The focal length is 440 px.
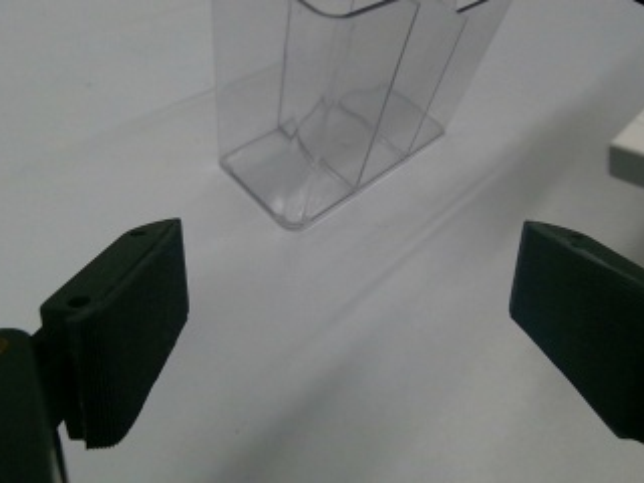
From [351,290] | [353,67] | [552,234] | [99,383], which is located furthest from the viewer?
[351,290]

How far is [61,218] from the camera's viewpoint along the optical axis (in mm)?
188

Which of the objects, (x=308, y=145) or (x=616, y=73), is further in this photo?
(x=616, y=73)

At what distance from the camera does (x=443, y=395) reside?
0.553ft

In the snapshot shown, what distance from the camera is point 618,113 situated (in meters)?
0.306

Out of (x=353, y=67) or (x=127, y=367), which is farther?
(x=353, y=67)

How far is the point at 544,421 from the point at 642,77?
1.030 feet

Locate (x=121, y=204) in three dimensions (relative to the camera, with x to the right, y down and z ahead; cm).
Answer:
(-9.0, -1.7, 19.7)

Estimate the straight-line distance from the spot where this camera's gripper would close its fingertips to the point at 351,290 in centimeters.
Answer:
8.0

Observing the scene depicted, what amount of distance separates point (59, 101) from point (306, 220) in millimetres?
148

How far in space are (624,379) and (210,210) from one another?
16.9cm

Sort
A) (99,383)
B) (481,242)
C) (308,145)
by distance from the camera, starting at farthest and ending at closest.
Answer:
(481,242) → (308,145) → (99,383)

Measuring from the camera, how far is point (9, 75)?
0.765 feet

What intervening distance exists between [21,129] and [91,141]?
3.4cm

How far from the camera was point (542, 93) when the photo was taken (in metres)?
0.306

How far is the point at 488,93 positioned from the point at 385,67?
16.8 centimetres

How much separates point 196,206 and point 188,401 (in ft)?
0.290

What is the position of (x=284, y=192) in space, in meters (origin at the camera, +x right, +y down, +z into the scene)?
(-0.016, -0.022, 0.194)

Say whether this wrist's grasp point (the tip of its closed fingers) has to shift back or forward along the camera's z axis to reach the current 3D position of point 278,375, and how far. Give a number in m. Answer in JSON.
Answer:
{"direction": "forward", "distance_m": 0.052}

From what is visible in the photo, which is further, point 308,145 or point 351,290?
point 351,290

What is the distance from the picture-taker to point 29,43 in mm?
251

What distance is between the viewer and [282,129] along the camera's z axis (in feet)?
0.558

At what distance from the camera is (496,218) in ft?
0.747

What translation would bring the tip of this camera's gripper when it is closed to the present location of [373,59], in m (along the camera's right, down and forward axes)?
(0.008, -0.064, 0.037)

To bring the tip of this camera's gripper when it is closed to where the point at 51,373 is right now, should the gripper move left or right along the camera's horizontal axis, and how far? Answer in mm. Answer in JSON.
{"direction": "left", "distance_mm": 49}

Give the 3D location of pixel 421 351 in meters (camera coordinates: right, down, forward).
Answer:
(0.041, 0.045, 0.178)

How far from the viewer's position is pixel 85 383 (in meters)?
0.064
